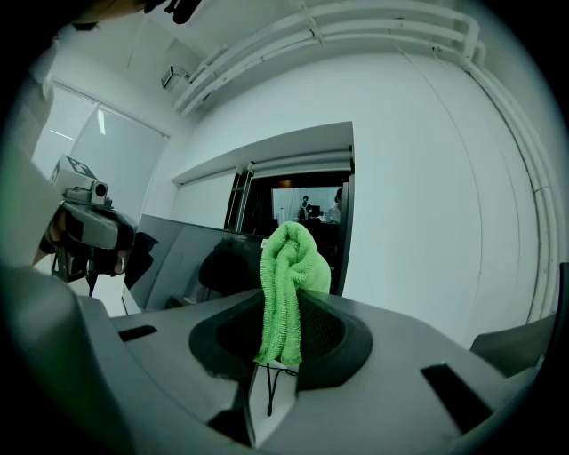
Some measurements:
[request] Give the 3D distance separating the monitor at [187, 257] and the cloth at [288, 281]. Round it.
[reply] Approximately 18 centimeters
[request] Work out how far the monitor at [187, 257] is from the camera's viewpoint. Round it.
[reply] Approximately 18 centimeters
[request] Roughly how far is the spot at pixel [290, 283] from the spot at pixel [381, 247] in the actual scene? Round it.
[reply] Approximately 41 centimeters
